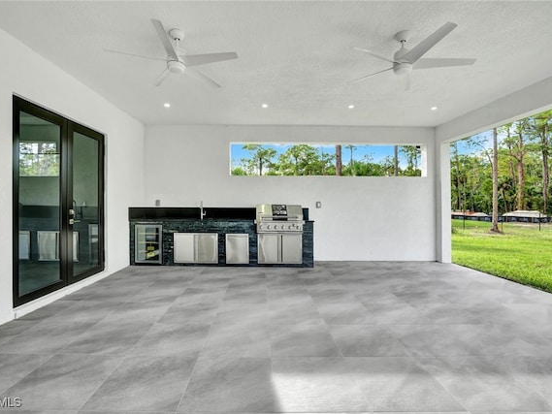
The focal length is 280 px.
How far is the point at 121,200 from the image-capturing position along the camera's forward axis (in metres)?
5.03

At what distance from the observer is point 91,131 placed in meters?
4.17

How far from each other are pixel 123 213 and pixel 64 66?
260 centimetres

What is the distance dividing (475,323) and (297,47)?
336cm

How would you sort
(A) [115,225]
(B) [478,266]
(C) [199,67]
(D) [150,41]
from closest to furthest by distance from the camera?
(D) [150,41], (C) [199,67], (A) [115,225], (B) [478,266]

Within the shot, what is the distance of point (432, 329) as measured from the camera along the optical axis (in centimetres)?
270

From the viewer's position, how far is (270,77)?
365 centimetres

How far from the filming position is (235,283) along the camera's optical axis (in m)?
4.22

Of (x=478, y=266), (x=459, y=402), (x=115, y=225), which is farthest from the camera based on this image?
(x=478, y=266)

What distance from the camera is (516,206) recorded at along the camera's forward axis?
6378 millimetres

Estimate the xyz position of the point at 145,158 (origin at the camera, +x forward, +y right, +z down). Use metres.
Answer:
(5.87, -2.82, -1.04)

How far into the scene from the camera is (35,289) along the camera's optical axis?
3093mm

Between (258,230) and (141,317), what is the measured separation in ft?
9.24

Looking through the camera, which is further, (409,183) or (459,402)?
(409,183)

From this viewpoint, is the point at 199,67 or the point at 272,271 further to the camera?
the point at 272,271

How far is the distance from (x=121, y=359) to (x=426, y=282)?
421 centimetres

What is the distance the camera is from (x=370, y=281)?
4.42 m

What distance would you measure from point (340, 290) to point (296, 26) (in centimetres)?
323

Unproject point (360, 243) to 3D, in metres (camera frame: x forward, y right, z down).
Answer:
(6.09, 1.81, 0.80)

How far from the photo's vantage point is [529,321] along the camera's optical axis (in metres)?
2.97

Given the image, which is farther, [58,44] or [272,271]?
[272,271]

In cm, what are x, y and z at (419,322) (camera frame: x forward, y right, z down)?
(286, 144, 116)

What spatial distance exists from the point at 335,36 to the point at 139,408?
3379 millimetres
